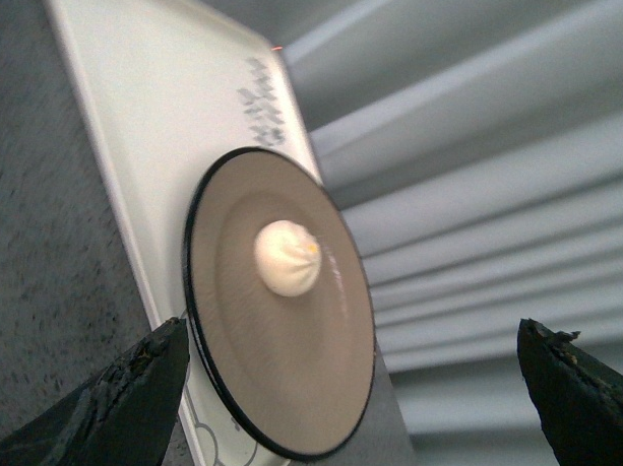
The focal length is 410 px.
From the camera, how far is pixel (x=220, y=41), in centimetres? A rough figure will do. Pixel (x=220, y=41) is at a depth of 41 cm.
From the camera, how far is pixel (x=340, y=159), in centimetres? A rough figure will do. Pixel (x=340, y=159) is at a depth of 47 cm.
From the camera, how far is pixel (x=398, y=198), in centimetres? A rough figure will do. Pixel (x=398, y=198) is at a depth of 46 cm.
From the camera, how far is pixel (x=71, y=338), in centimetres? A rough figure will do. Pixel (x=71, y=338) is at a depth of 20 cm.
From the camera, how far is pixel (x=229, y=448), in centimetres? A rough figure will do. Pixel (x=229, y=448) is at a depth of 25 cm.
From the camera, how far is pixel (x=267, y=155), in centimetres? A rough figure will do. Pixel (x=267, y=155) is at a depth of 31 cm.
